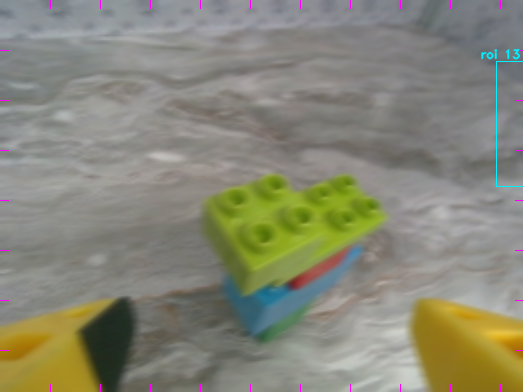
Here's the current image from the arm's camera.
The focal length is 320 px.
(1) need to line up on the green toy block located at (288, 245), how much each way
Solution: 0.6 centimetres to the right, then 1.3 centimetres up.
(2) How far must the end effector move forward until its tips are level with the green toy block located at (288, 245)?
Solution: 1.8 centimetres.
